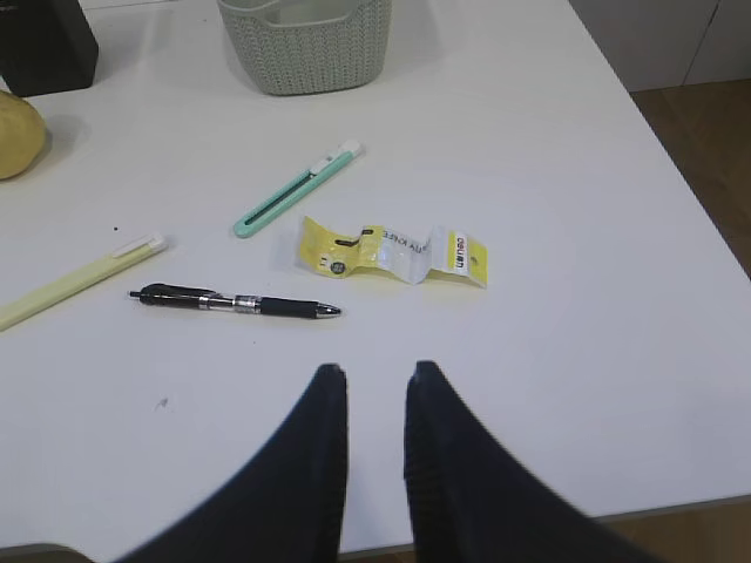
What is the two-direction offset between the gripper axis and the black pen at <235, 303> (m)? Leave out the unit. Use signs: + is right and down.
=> [-0.087, 0.113]
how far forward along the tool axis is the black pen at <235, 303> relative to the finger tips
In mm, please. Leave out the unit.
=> 241
